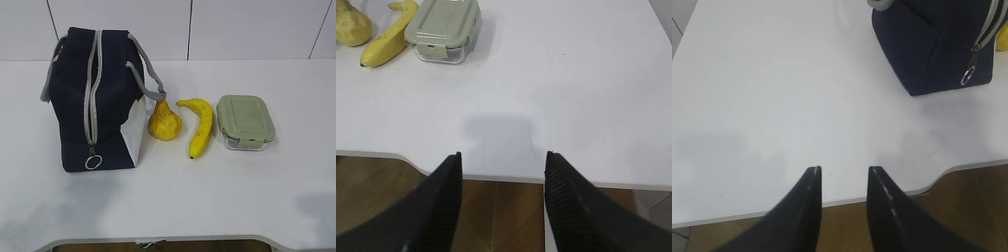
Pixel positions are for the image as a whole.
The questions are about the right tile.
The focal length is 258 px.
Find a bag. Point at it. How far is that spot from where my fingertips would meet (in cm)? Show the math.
Where the fingertips would meet: pixel (845, 193), depth ≈ 12.0 cm
Bag: pixel (934, 47), depth ≈ 34.2 cm
Forward = object depth - fingertip depth = 34.2 - 12.0 = 22.2 cm
Right of the fingertips ≈ 12.2 cm
Down from the fingertips ≈ -12.7 cm
Distance = sqrt(forward^2 + right^2 + down^2) = sqrt(22.2^2 + 12.2^2 + (-12.7)^2) = 28.3 cm
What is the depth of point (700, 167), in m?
0.368
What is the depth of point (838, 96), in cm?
43.9
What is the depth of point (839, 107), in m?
0.425
